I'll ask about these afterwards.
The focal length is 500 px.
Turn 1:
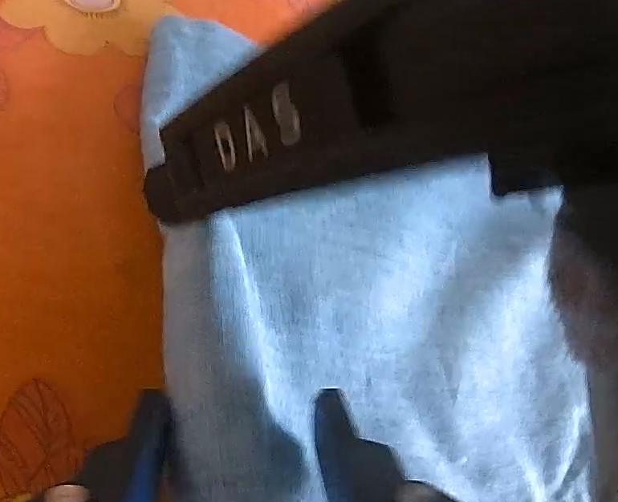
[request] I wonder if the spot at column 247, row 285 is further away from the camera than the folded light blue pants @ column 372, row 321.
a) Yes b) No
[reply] b
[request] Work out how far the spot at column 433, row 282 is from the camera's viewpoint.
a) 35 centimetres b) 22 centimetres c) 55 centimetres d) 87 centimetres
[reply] b
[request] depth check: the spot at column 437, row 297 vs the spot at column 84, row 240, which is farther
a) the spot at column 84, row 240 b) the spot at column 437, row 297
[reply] b
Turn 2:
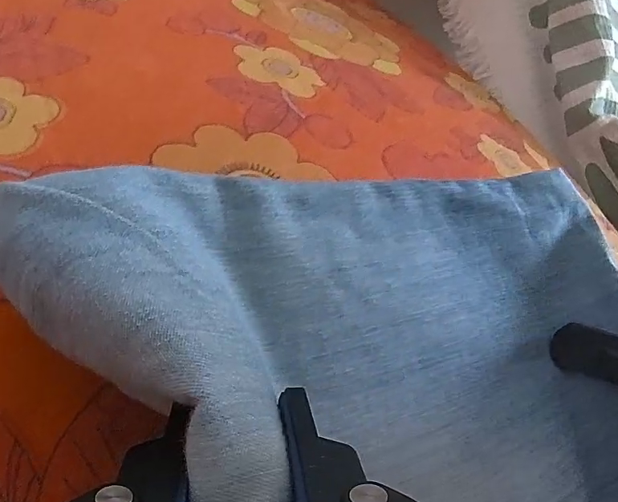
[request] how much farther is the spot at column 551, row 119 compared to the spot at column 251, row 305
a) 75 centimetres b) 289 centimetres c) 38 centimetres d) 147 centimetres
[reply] c
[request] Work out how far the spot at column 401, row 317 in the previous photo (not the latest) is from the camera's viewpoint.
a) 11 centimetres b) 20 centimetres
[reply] b
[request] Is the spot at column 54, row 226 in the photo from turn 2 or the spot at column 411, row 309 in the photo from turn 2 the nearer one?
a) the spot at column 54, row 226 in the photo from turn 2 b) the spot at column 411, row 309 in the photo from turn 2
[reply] a
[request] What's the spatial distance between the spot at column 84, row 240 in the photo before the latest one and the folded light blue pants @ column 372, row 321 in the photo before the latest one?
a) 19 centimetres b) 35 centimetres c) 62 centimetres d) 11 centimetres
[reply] d
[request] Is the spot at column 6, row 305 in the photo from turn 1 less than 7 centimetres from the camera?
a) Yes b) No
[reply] b
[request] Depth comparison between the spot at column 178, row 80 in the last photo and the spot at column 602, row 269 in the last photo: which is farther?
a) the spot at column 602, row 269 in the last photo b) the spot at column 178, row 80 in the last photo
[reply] b
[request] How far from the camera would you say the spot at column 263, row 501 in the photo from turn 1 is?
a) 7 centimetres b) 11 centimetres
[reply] b
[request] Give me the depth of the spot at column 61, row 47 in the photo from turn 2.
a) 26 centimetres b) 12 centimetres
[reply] a
